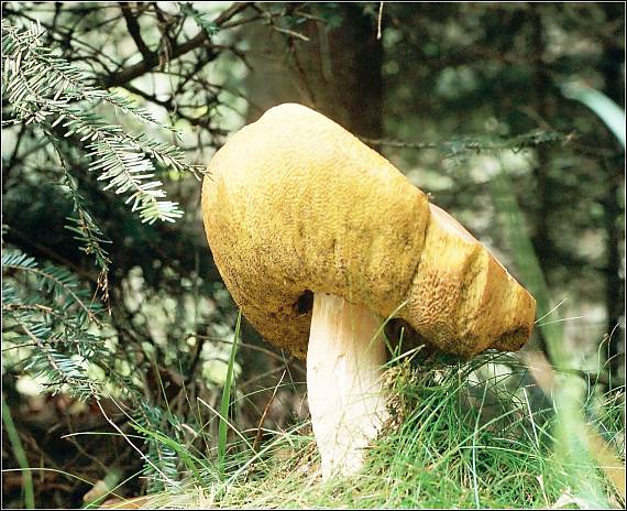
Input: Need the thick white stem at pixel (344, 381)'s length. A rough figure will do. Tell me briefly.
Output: About 9 cm.
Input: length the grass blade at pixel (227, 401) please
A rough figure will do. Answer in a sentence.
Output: That's around 8 cm.
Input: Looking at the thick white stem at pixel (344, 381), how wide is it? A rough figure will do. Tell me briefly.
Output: 4 cm wide.
